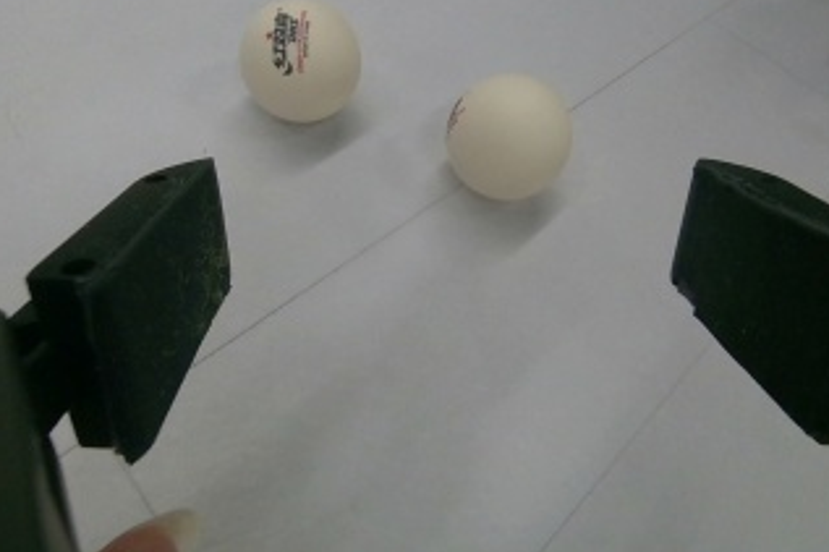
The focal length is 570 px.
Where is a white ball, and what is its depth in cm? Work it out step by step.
Position in the image: (299, 48)
Edges: (241, 60), (359, 60)
Apparent size = 359 − 241 = 118 px
Actual size ≈ 3.7 cm
Depth = focal length × actual size ÷ apparent size = 570 × 3.7 ÷ 118 = 17.9 cm
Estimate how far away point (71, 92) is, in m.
0.194
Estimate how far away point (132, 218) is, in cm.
7.8
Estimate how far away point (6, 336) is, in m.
0.064
